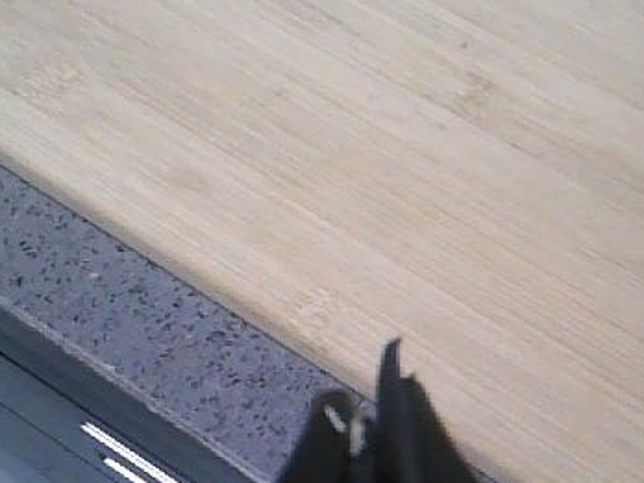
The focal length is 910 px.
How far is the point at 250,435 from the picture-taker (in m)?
0.301

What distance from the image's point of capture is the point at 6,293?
319mm

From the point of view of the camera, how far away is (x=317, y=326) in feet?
0.995

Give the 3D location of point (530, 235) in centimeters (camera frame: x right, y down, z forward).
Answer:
(7.4, -0.2, 32.3)

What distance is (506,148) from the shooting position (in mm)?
339

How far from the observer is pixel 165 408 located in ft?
0.998

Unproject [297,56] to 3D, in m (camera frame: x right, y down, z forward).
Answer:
(-0.010, -0.072, 0.354)

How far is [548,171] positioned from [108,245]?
163mm

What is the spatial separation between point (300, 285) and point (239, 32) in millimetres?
111

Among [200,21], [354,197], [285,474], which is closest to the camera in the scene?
[285,474]

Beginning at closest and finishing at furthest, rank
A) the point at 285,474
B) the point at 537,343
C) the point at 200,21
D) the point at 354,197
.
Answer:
the point at 285,474, the point at 537,343, the point at 354,197, the point at 200,21

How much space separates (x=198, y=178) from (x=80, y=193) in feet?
0.135

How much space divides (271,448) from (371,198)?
3.66 inches

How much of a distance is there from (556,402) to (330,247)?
0.091 metres

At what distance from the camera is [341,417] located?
0.370 feet

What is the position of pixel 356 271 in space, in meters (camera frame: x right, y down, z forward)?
(0.012, 0.010, 0.313)

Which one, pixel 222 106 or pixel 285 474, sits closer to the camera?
pixel 285 474

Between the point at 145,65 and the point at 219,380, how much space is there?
0.407 feet

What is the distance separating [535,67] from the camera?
0.359 metres

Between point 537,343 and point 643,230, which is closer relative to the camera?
point 537,343

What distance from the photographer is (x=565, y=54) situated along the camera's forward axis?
363 mm

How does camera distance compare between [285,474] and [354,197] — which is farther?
[354,197]

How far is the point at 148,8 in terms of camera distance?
36.0cm
